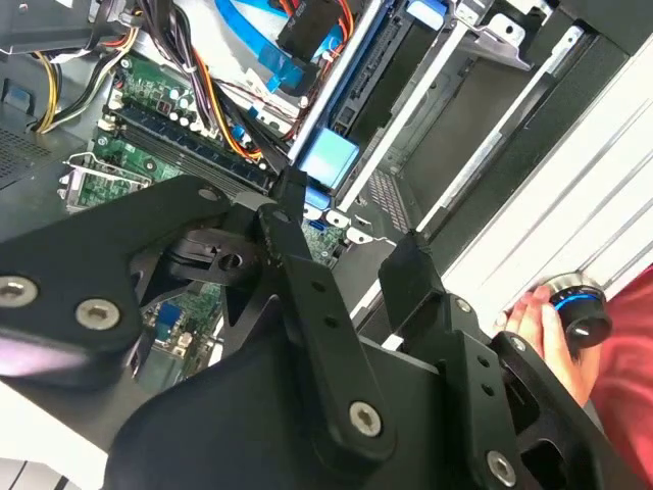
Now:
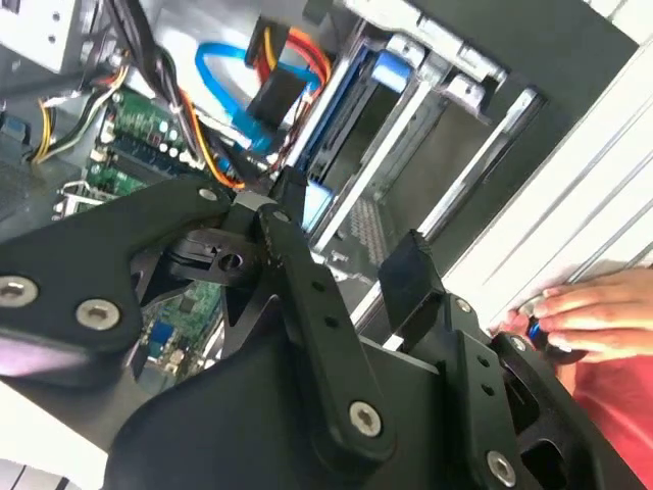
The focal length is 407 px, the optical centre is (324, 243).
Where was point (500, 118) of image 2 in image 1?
[542, 61]
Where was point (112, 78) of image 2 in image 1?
[121, 40]
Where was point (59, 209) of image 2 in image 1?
[65, 181]
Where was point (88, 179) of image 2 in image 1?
[94, 151]
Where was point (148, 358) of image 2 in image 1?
[155, 341]
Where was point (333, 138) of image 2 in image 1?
[361, 85]
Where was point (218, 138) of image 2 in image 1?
[234, 102]
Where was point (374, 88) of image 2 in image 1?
[408, 28]
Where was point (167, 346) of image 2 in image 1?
[175, 329]
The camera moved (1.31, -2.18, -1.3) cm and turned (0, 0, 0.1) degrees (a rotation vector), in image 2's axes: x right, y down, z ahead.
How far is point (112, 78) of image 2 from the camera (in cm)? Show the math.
In image 1: (121, 40)
Lens distortion: small
Corrected for the turn = (121, 40) rotated by (0, 0, -0.1) degrees = (121, 40)
Disparity in y = 40 - 78 = -38 px
Pixels from centre = 40 - 243 = -203 px
Depth = (focal length * move down - pixels from centre * move ahead) / disparity = (407 * (-2.18) - (-203) * (-1.3)) / (-38) = (-887.26 - 263.9) / (-38) = -1151.16 / (-38) = 30.3 cm
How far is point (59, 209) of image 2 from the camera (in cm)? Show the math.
In image 1: (65, 181)
Lens distortion: small
Corrected for the turn = (65, 181) rotated by (0, 0, -0.1) degrees = (65, 181)
Disparity in y = 181 - 209 = -28 px
Pixels from centre = 181 - 243 = -62 px
Depth = (focal length * move down - pixels from centre * move ahead) / disparity = (407 * (-2.18) - (-62) * (-1.3)) / (-28) = (-887.26 - 80.6) / (-28) = -967.86 / (-28) = 34.6 cm
